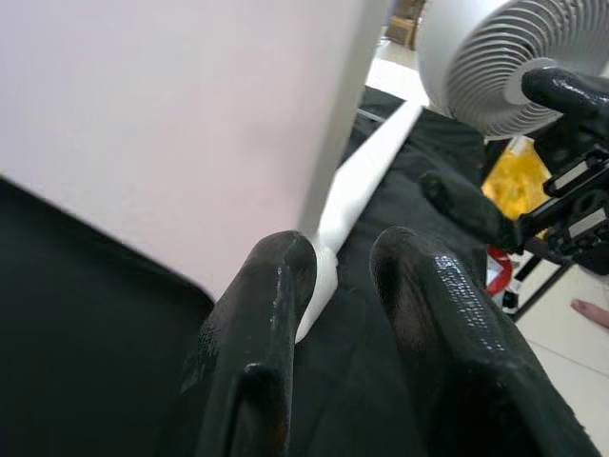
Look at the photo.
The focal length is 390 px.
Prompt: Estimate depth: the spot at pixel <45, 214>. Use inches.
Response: Approximately 9.7 inches

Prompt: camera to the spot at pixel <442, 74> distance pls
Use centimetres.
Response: Approximately 57.9 centimetres

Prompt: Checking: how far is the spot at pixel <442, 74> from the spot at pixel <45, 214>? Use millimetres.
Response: Approximately 548 millimetres

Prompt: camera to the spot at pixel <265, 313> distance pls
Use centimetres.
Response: Approximately 6.3 centimetres

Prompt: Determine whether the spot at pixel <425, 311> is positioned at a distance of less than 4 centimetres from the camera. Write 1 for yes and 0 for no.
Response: 0

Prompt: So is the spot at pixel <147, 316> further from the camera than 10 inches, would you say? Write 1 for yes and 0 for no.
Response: 0

